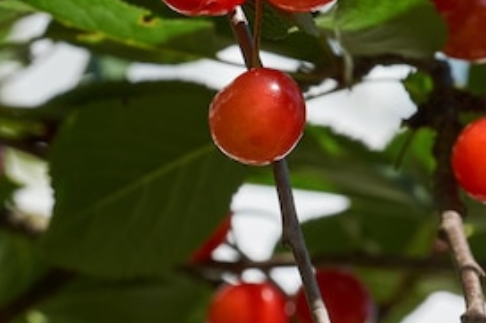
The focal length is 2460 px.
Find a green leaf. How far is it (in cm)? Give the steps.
Pixel: (138, 182)
Endpoints: (65, 266), (211, 93)
Size in pixels = √((211 - 65)² + (266 - 93)²) = 226 px
True size ≈ 4.9 cm
Distance = focal length × true size / size in pixels = 2460 × 4.9 / 226 = 53.3 cm
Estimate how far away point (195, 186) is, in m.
0.527
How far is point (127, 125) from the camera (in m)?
0.521
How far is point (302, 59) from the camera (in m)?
0.498
